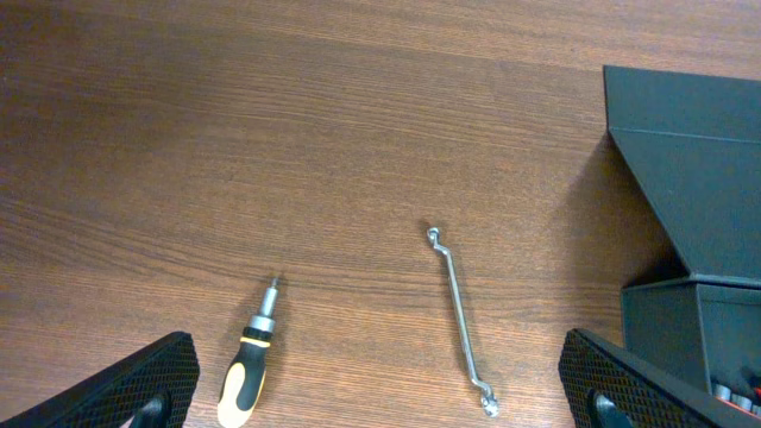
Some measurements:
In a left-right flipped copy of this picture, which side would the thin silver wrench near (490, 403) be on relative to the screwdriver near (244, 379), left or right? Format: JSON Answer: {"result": "left"}
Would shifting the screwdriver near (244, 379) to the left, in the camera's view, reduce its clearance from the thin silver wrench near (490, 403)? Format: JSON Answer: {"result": "no"}
